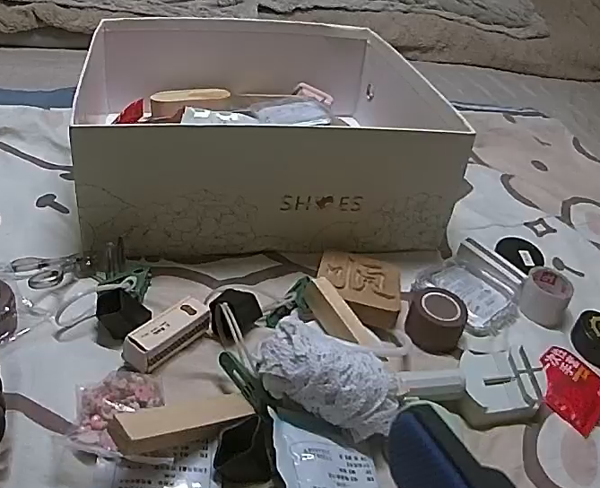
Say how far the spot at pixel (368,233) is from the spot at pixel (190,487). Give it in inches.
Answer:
9.0 inches
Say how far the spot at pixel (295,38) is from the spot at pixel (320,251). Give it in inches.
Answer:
9.6 inches
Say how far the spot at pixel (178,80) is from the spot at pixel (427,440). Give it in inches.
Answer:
19.4 inches
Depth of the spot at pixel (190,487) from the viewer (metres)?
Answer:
0.219 metres
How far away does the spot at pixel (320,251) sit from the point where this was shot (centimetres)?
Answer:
39.4 centimetres
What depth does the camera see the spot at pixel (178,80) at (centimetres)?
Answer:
52.2 centimetres
